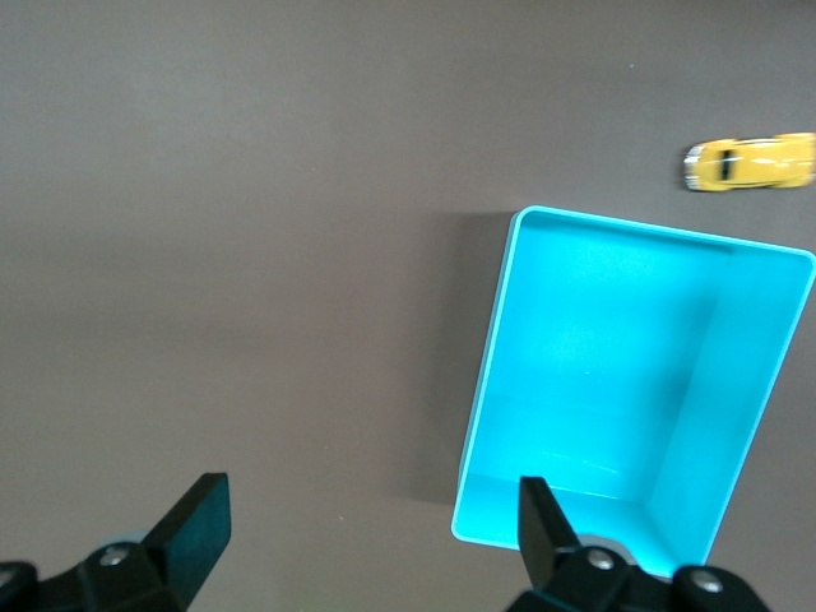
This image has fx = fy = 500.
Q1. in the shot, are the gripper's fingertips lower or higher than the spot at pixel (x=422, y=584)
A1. Higher

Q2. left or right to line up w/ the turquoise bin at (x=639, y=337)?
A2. Right

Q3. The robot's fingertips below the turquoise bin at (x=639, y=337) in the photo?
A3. Yes

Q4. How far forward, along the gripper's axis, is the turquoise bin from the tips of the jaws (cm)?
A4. 34.6 centimetres

